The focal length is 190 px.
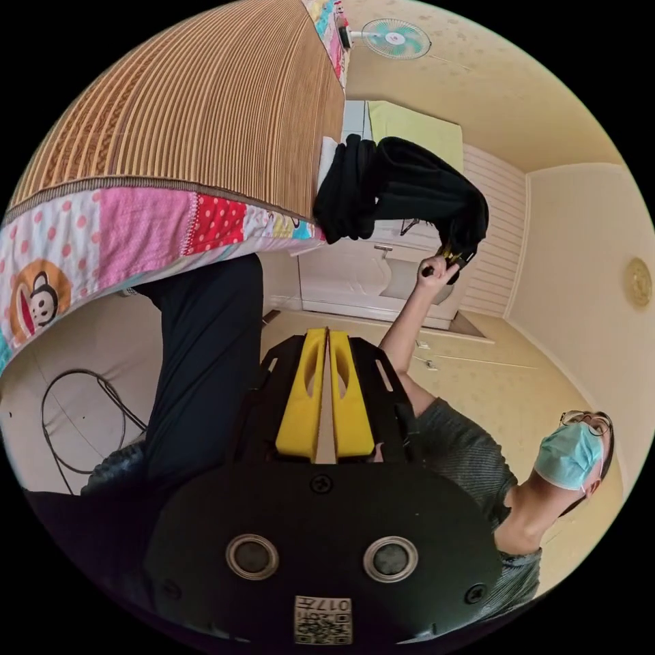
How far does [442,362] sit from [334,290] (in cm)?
196.0

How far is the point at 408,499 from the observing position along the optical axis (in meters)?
0.04

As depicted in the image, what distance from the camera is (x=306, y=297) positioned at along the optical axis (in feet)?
10.08

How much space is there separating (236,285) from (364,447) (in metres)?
0.40

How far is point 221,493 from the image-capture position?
40 mm

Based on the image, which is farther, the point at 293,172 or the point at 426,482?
the point at 293,172

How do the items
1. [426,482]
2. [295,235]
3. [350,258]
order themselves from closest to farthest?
1. [426,482]
2. [295,235]
3. [350,258]

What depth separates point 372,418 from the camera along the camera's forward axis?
0.07 metres

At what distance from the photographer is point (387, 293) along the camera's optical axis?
2.79 meters

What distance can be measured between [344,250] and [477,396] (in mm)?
2353

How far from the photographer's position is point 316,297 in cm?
303.3

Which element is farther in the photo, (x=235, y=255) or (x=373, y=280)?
(x=373, y=280)

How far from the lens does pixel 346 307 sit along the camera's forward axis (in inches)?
119.55

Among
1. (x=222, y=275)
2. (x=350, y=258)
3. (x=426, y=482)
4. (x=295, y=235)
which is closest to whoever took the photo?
(x=426, y=482)

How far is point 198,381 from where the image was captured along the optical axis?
298mm

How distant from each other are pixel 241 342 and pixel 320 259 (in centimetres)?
257.3

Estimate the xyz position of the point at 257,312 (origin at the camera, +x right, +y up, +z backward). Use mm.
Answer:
(-166, 51, -418)

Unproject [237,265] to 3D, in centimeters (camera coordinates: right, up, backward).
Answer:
(-20.2, 14.8, -37.2)

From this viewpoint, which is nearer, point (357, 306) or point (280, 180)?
point (280, 180)

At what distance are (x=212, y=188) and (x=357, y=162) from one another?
0.70 meters

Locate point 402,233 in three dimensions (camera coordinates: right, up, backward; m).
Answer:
(0.990, 1.388, -2.340)

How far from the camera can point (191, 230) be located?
20.1 centimetres

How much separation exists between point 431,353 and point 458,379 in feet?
1.14
